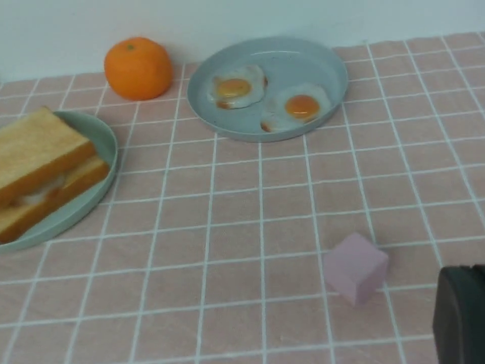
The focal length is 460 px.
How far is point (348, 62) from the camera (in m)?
0.579
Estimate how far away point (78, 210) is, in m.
0.415
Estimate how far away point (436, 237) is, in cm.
38.7
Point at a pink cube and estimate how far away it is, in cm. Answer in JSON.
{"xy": [356, 263], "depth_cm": 33.3}
